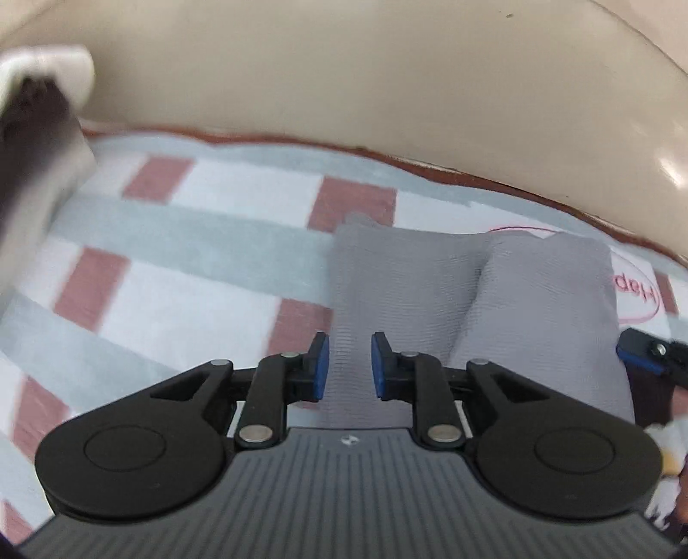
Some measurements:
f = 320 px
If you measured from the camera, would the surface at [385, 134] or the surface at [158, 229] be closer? The surface at [158, 229]
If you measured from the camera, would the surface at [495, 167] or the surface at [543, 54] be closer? The surface at [543, 54]
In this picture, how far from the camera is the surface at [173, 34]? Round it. 9 in
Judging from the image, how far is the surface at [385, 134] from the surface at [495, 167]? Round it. 5 in
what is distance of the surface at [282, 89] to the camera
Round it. 11 in
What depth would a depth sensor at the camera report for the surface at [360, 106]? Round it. 11 in
